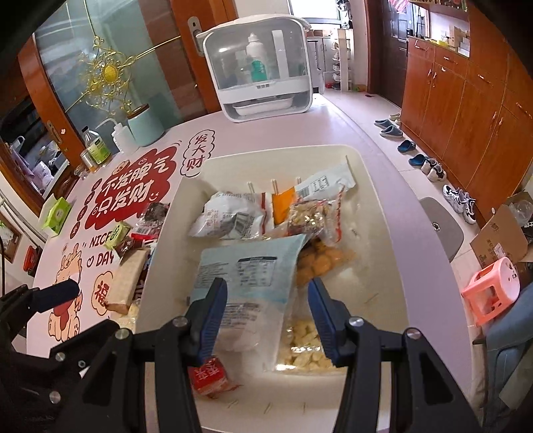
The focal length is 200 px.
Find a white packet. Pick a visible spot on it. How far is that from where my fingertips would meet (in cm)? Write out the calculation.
Where the fingertips would meet: pixel (268, 285), depth ≈ 12.9 cm
White packet: pixel (230, 215), depth ≈ 25.7 cm
Forward = object depth − fingertip depth = 25.7 − 12.9 = 12.8 cm
Right of the fingertips ≈ -4.8 cm
Down from the fingertips ≈ -5.4 cm
Distance = √(forward² + right² + down²) = √(12.8² + (-4.8)² + (-5.4)²) = 14.7 cm
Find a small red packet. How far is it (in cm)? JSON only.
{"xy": [210, 381], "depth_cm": 15.7}
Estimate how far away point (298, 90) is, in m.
0.420
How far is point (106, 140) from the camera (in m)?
0.576
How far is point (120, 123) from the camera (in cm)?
49.4
